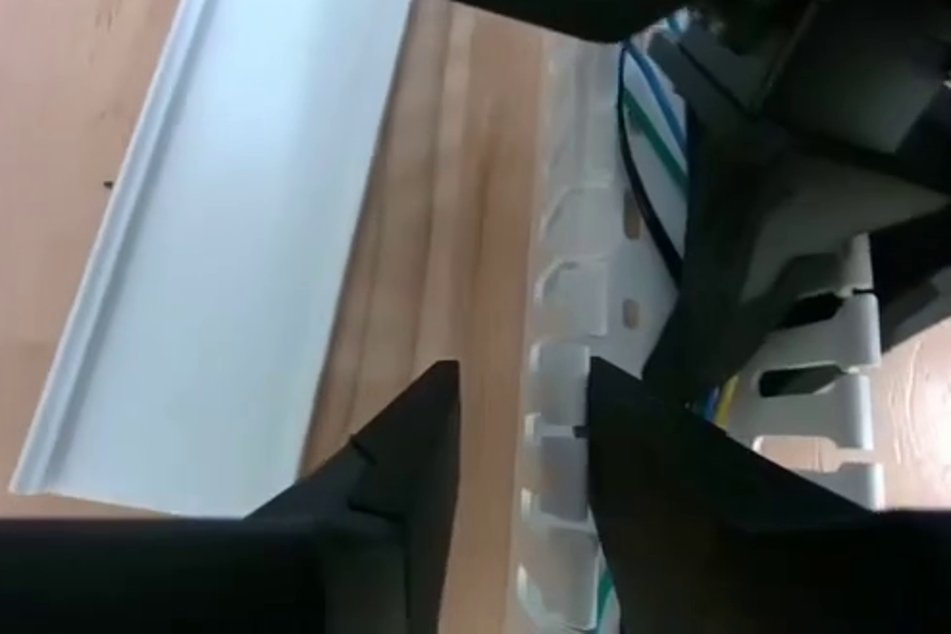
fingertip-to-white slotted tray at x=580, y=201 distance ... 37 mm
